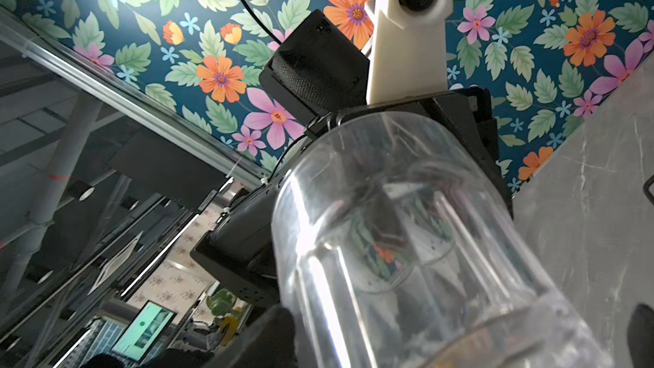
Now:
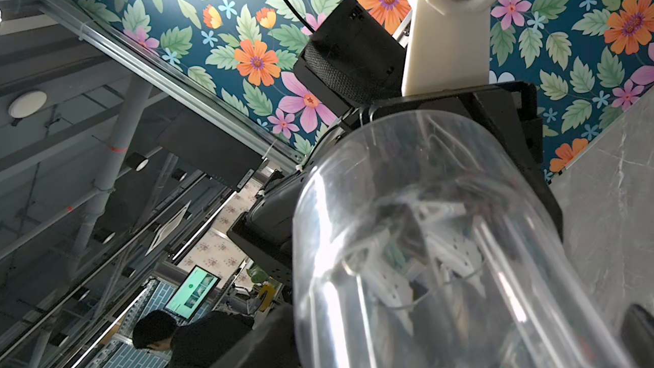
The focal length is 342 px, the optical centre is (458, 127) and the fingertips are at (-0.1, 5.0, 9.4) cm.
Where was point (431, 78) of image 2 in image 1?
[393, 87]
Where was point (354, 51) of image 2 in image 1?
[320, 62]
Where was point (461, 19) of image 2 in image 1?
[419, 33]
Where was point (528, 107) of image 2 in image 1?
[483, 110]
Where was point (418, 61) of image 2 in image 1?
[381, 71]
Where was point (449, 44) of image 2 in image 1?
[409, 55]
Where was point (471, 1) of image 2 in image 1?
[426, 16]
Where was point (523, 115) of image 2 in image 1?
[479, 117]
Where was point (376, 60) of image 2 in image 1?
[342, 70]
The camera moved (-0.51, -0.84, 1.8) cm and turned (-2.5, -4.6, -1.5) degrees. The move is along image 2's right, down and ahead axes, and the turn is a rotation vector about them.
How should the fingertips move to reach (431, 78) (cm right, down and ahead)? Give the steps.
Same point in image 1: (393, 87)
Lens distortion: small
Without the rotation = (393, 87) rotated by (2.5, 4.6, 1.5) degrees = (422, 71)
Shift in x = 422 - 431 = -9 px, too small to triangulate
Depth ≈ 17.8 cm
Right of the camera ≈ -1.4 cm
Down from the camera ≈ -2.4 cm
Offset = (right, down, depth) - fingertips = (-1.4, -2.4, 17.8) - (-0.1, 5.0, 9.4) = (-1.3, -7.4, 8.4) cm
If I closed now, would that point be between the fingertips? no
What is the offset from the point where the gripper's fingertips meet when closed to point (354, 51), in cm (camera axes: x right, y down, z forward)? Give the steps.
Same point in image 1: (320, 62)
Lens distortion: small
Without the rotation = (320, 62) rotated by (2.5, 4.6, 1.5) degrees = (352, 45)
Shift in y = 45 - 51 = -6 px, too small to triangulate
Depth ≈ 22.8 cm
Right of the camera ≈ -7.0 cm
Down from the camera ≈ -4.7 cm
Offset = (right, down, depth) - fingertips = (-7.0, -4.7, 22.8) - (-0.1, 5.0, 9.4) = (-6.9, -9.7, 13.4) cm
If I closed now, would that point be between the fingertips? no
